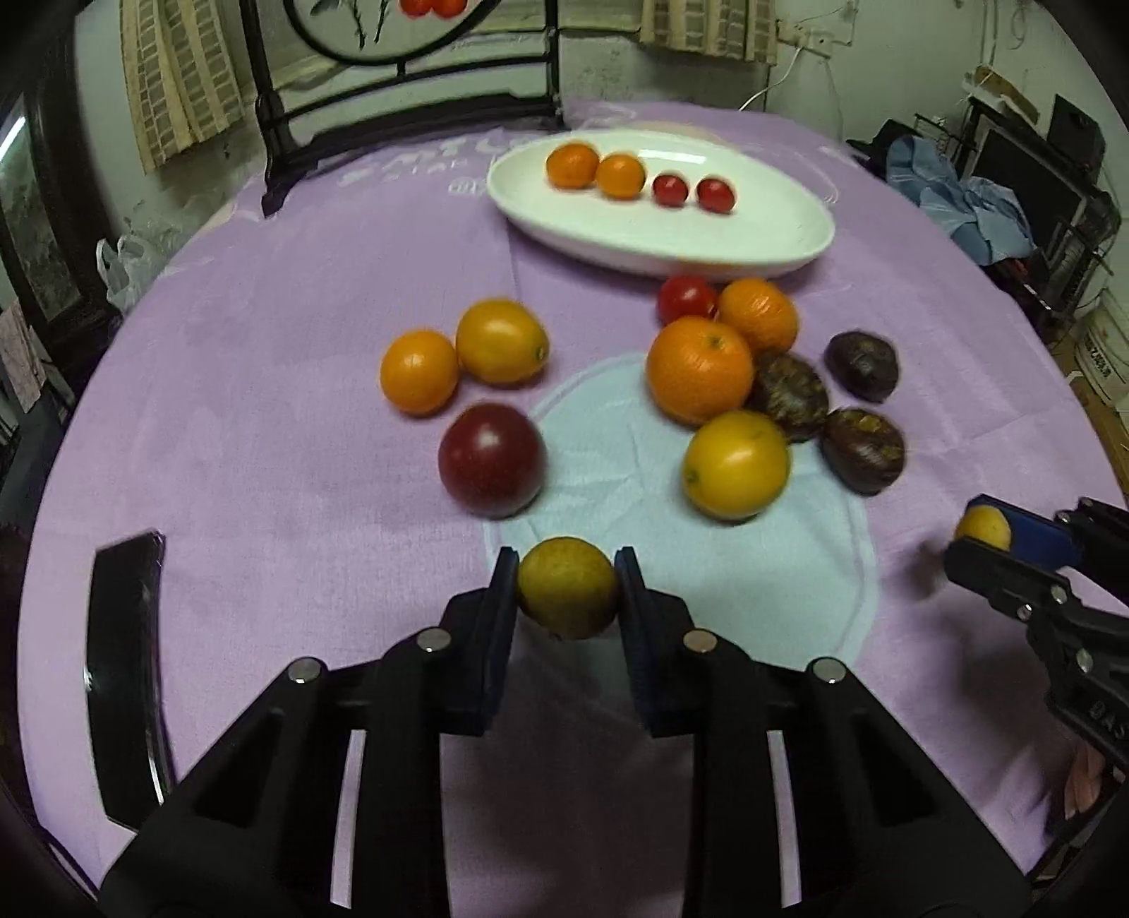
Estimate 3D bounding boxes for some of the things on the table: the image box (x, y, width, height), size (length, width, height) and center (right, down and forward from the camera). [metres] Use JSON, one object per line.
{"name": "dark brown fruit", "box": [820, 407, 86, 89], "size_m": [0.038, 0.034, 0.021], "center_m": [0.127, -0.003, 0.157]}

